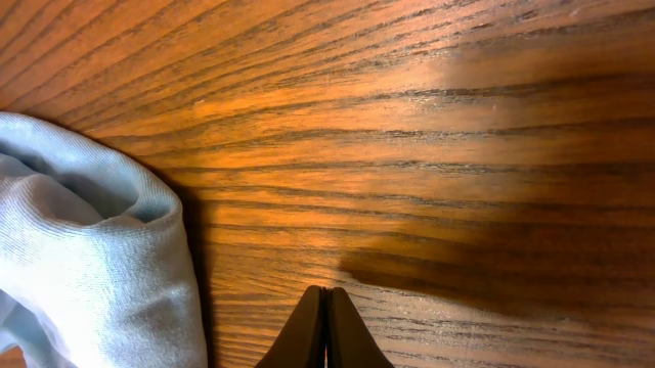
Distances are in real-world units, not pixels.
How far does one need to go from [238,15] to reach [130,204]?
85 mm

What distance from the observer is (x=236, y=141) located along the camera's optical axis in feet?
0.362

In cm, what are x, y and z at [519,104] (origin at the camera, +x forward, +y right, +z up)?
(7.2, 4.3, 1.7)

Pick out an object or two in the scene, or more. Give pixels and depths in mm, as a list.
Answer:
- shirt (83, 255): 104 mm

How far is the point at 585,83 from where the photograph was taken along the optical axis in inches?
2.60

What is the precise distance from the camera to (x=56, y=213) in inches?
4.57

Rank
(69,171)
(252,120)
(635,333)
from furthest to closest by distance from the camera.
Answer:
(69,171) → (252,120) → (635,333)

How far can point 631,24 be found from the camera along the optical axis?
61 mm

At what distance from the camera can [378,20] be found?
0.263 ft

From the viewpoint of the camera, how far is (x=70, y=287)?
0.110m

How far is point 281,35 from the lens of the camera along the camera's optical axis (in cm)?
9.2

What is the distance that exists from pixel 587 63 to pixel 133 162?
0.146 m

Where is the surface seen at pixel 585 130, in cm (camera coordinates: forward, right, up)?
(6.8, 5.4, 1.1)

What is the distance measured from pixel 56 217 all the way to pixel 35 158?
0.199 feet

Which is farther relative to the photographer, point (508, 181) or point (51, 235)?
point (51, 235)

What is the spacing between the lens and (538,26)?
6.7cm

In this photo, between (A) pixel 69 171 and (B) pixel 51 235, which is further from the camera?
(A) pixel 69 171

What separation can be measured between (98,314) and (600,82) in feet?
0.505
